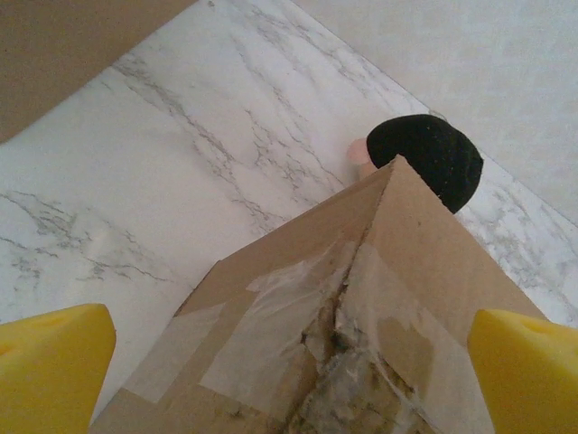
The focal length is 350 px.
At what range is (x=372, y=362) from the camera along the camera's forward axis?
0.258 feet

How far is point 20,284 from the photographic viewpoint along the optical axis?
183 mm

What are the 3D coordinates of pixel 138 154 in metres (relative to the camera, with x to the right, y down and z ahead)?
(-0.103, -0.042, 0.242)

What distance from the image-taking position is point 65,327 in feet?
0.255

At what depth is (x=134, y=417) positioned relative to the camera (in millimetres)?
140

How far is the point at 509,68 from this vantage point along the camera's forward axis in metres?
0.421

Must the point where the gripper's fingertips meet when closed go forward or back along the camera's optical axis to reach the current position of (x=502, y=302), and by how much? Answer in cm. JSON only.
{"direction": "forward", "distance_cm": 2.5}

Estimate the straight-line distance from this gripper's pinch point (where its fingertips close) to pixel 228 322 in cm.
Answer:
4.7

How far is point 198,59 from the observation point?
29.9 cm

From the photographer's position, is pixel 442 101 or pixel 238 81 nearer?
pixel 238 81

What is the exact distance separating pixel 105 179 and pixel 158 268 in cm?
6.6

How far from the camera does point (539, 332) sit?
7.7 cm

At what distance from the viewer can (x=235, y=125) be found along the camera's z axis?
297mm

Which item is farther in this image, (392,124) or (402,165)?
(392,124)

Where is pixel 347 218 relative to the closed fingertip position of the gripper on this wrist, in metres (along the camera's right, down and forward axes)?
(0.019, -0.029, 0.024)

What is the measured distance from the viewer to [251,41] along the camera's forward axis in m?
0.342

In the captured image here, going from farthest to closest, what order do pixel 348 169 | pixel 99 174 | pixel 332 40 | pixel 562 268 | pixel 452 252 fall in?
pixel 562 268 > pixel 332 40 > pixel 348 169 > pixel 99 174 > pixel 452 252

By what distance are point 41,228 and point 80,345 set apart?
0.147 m

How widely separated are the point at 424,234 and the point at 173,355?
120mm

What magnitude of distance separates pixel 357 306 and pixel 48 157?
0.212m

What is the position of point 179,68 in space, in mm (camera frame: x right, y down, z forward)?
(-88, -119, 285)

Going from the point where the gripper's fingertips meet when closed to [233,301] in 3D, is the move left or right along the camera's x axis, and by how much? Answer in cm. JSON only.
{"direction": "left", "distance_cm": 2.3}

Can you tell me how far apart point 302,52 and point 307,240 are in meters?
0.308

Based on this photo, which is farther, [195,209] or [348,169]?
[348,169]

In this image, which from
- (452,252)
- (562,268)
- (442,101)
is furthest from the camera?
(562,268)

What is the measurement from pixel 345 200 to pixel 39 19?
152 millimetres

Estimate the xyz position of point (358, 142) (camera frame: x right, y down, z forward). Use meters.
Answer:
(0.066, -0.068, 0.330)
